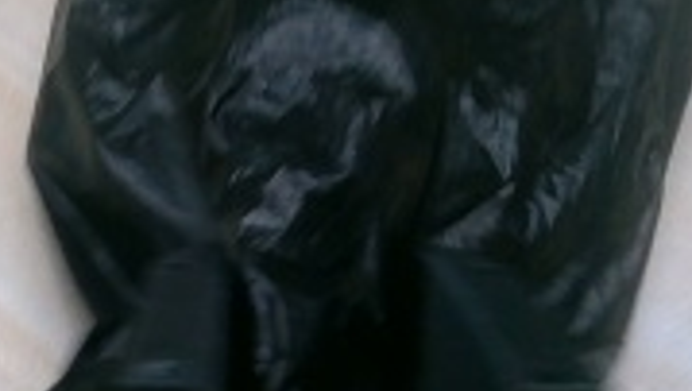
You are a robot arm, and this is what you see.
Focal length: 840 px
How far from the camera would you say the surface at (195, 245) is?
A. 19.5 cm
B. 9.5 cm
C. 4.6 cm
B.
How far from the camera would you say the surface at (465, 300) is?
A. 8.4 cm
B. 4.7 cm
A.
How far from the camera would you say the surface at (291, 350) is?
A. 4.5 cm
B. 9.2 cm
B.
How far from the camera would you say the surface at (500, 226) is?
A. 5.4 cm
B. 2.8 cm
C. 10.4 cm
C.
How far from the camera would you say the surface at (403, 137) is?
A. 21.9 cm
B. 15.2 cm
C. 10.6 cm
C.
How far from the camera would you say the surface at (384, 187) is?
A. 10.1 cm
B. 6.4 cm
A.
